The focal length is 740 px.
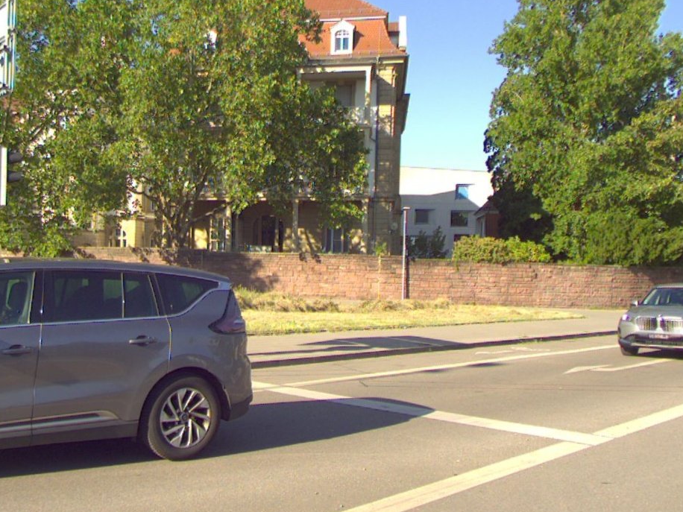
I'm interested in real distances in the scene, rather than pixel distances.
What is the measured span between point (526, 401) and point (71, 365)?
6429mm

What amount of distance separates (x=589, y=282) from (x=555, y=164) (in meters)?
11.1

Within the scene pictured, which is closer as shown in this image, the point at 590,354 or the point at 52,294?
the point at 52,294

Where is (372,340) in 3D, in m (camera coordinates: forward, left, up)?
(16.67, -0.61, -1.80)

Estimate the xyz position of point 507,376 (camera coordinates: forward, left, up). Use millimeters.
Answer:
(12496, -2545, -1857)

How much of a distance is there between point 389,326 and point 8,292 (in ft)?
52.1

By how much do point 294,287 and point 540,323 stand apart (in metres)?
16.3

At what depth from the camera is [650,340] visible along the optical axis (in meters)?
17.3

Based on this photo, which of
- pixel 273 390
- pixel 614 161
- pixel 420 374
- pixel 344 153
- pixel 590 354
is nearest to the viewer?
pixel 273 390

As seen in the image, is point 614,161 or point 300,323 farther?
point 614,161

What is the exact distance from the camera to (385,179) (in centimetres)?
5130

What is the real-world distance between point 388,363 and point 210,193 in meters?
36.9

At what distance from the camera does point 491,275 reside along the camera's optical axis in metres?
39.8

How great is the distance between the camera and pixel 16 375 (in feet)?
16.9

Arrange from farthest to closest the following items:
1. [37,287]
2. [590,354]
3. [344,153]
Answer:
[344,153] → [590,354] → [37,287]

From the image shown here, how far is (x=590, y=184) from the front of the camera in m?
49.3

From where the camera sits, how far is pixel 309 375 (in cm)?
1164

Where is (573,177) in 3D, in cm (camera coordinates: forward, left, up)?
(5023, -1396, 467)

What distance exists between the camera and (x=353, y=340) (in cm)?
1657

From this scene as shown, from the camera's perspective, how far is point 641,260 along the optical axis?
44024 millimetres

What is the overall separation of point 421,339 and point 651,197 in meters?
30.8

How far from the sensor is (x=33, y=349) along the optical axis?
17.2ft

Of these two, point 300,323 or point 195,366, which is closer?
point 195,366
